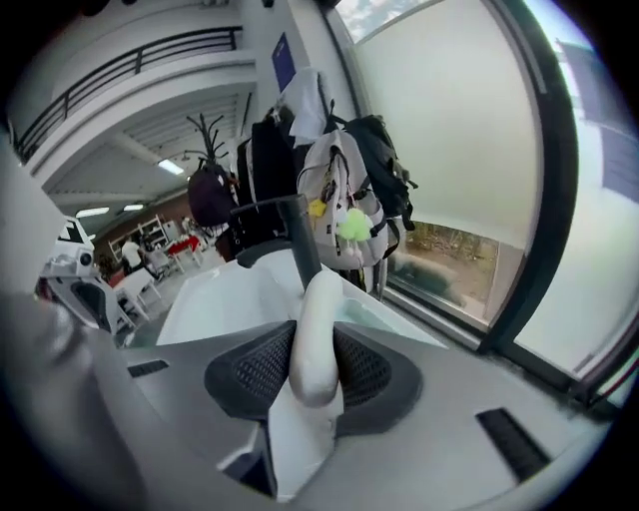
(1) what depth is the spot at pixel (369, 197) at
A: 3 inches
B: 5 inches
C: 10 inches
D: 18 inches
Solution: D: 18 inches
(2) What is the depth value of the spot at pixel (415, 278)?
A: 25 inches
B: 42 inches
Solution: B: 42 inches
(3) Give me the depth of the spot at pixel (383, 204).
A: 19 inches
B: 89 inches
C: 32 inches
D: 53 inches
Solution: A: 19 inches
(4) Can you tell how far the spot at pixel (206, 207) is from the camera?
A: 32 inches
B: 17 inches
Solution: A: 32 inches
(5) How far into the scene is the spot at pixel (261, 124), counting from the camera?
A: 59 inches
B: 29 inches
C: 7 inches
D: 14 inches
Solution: B: 29 inches
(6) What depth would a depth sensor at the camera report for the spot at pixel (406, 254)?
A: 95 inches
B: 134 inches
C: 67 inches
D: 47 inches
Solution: D: 47 inches
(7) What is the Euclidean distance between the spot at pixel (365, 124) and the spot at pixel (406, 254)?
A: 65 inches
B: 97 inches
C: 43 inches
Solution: C: 43 inches
